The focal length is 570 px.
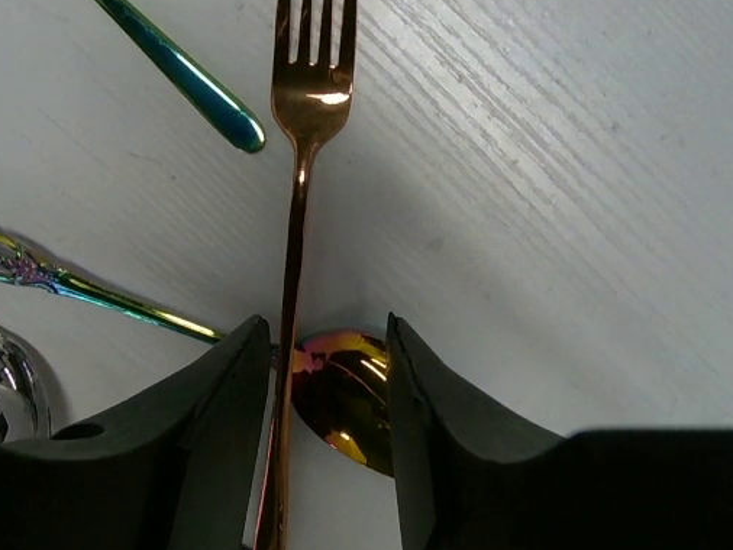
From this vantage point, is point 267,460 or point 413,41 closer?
point 413,41

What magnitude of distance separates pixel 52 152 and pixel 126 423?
12.8 cm

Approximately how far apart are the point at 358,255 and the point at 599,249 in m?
0.07

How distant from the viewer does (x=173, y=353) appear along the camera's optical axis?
18.9cm

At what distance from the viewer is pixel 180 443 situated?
7.4 centimetres

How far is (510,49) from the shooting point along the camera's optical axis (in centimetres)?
16.1

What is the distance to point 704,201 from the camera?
0.17 m

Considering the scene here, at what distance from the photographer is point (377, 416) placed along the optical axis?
6.71 inches

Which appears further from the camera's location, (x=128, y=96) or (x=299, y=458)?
(x=299, y=458)

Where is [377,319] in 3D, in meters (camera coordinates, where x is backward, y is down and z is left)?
(-0.184, 0.014, -0.003)

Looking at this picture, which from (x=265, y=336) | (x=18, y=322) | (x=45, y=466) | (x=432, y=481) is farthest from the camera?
(x=18, y=322)

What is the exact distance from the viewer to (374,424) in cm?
17.2

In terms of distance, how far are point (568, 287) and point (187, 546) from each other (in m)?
0.14

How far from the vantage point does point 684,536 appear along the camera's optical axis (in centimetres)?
3.1

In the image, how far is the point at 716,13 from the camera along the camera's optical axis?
0.16 m

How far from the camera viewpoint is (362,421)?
0.567 feet

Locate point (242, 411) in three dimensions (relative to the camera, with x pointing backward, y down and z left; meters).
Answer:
(-0.114, 0.028, 0.025)

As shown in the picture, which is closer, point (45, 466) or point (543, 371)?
point (45, 466)

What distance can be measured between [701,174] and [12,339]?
225mm

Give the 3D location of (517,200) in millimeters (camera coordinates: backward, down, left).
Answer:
(-173, -23, -46)

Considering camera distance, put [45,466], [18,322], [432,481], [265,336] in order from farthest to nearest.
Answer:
[18,322] → [265,336] → [432,481] → [45,466]

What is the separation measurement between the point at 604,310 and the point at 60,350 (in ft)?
0.59

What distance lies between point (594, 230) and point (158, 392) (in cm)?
13.7
